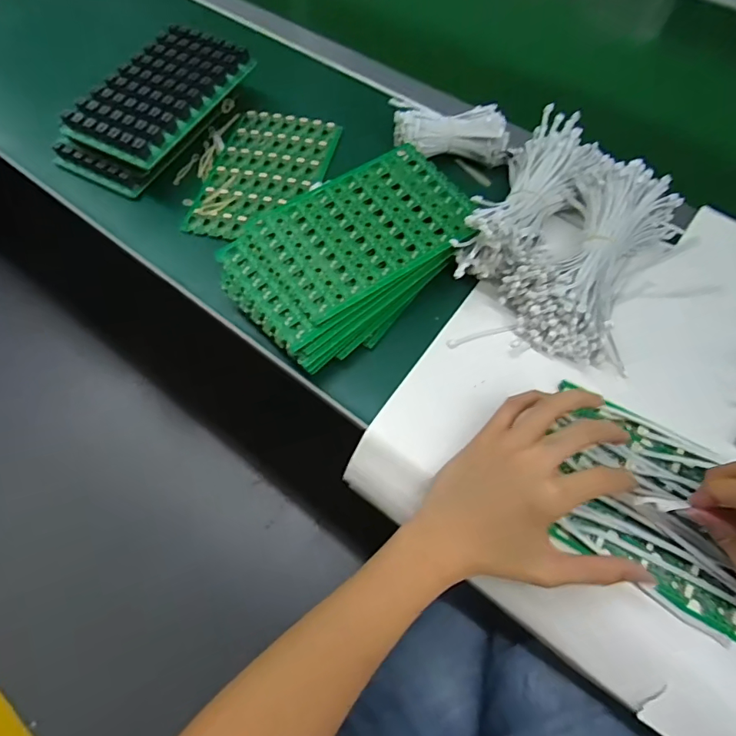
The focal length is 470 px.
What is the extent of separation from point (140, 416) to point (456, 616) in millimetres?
1119

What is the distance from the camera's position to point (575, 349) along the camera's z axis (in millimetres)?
399

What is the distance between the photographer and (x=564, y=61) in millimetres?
1173

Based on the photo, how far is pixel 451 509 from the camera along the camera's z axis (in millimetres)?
325

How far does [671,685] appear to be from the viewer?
1.011 feet

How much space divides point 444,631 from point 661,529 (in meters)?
0.23

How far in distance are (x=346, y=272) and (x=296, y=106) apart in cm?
47.2

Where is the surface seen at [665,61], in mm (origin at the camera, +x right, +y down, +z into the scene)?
(611, -629, 970)

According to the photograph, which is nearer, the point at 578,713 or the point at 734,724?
the point at 734,724

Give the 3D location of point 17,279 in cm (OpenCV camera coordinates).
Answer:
(-92.9, -23.5, 125.2)

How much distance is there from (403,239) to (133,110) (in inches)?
12.19

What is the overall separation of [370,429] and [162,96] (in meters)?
0.40

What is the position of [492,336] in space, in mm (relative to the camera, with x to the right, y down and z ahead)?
(111, -28, 422)

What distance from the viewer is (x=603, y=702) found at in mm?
369

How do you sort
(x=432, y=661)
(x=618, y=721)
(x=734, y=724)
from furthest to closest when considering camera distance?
(x=432, y=661) > (x=618, y=721) > (x=734, y=724)

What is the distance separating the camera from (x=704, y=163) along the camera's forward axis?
976 mm

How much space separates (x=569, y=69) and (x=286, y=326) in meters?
1.24

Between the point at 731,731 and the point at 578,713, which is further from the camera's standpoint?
the point at 578,713

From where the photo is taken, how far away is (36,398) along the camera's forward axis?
1258 mm

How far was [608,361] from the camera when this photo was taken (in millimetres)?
400

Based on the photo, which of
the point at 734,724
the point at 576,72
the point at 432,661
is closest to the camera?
the point at 734,724

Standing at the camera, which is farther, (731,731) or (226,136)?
(226,136)

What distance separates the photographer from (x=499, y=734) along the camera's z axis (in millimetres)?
389
